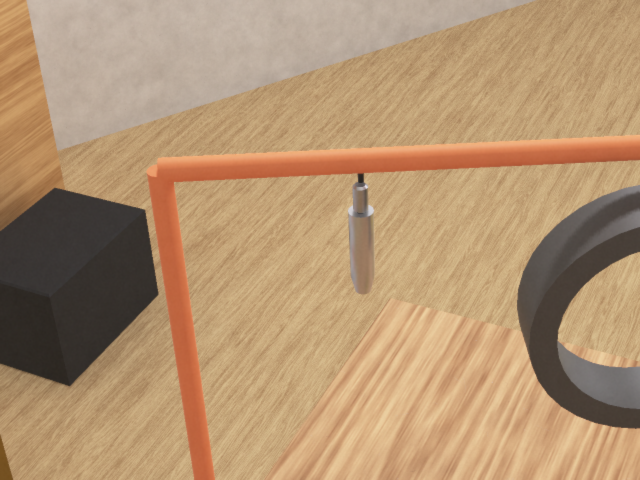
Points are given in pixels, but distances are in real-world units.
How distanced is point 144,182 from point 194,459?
2.425 m

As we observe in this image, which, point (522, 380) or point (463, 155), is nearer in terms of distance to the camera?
point (463, 155)

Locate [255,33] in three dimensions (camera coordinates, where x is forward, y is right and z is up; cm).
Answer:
(316.4, -18.3, 58.5)

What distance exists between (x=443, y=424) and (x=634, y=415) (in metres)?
0.351

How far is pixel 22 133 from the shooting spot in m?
2.370

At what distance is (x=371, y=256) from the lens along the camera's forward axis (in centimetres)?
40.4

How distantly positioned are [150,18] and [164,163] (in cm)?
267.0

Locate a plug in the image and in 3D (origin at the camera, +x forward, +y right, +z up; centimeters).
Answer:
(361, 240), at (39.9, 1.5, 0.0)

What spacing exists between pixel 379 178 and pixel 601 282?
25.76 inches

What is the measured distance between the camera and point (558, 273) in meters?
0.387

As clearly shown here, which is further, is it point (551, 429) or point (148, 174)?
point (551, 429)

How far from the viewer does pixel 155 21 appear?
297.6cm

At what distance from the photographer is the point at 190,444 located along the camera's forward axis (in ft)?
1.506

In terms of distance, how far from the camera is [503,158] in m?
0.383

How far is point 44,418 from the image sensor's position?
2.138 metres

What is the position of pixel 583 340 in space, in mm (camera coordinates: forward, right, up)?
(2257, 533, -203)

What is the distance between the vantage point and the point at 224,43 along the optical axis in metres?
3.124

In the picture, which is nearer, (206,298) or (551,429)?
(551,429)
